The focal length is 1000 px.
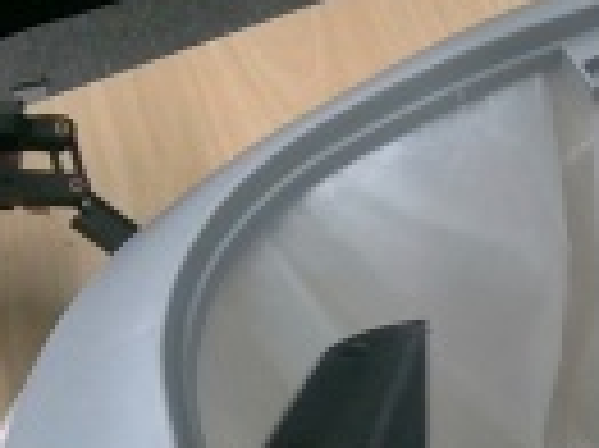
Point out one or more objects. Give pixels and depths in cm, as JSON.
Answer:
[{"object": "thin translucent white liner", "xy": [486, 345], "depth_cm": 23.4}]

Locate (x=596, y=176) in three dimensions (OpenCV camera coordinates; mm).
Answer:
(66, -11, 215)

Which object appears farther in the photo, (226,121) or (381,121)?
(226,121)

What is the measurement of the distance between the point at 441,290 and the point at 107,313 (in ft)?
0.239

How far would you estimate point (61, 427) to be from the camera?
178mm

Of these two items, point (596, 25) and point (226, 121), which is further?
point (226, 121)

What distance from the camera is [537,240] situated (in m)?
0.221

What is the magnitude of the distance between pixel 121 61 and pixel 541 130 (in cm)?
126.9

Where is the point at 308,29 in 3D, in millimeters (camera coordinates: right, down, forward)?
(8, -105, 567)

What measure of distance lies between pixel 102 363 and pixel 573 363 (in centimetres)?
12.2

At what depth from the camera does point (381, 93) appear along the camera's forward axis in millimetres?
198

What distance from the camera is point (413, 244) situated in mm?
214

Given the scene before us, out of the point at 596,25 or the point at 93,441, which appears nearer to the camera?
the point at 93,441

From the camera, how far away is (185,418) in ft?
0.569

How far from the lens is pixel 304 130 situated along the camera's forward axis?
198mm

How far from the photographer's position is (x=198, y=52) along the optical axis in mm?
578

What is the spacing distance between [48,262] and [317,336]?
0.337 m

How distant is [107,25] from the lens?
4.888ft
